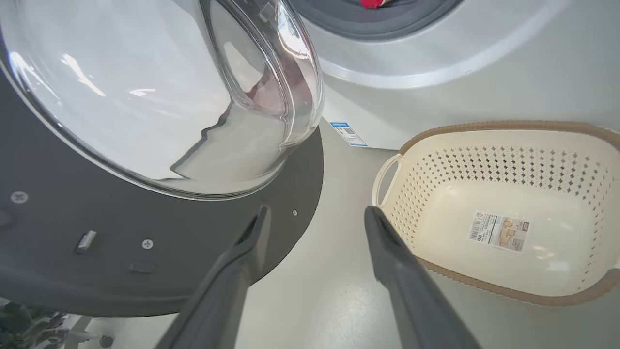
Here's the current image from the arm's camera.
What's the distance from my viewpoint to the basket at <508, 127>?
13.4 in

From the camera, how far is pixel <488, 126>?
14.2 in

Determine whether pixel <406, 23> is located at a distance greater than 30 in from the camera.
No

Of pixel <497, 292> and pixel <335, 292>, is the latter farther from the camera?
Yes

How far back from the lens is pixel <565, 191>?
13.7 in

